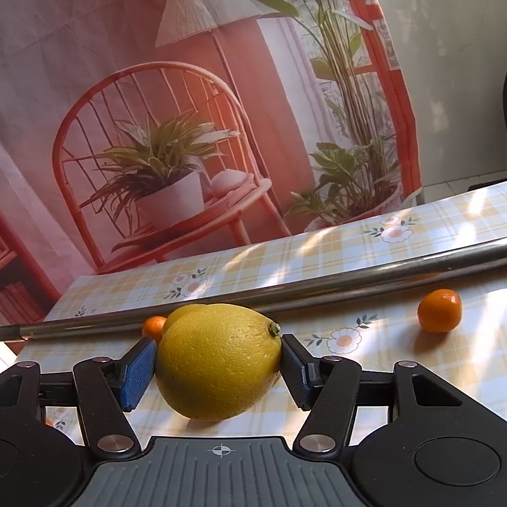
Horizontally in the image, the orange at (x=441, y=309) is, relative to the green-yellow round fruit at (x=219, y=357), to the right.
Distance to the camera of the green-yellow round fruit at (x=219, y=357), compared with the orange at (x=441, y=309): closer.
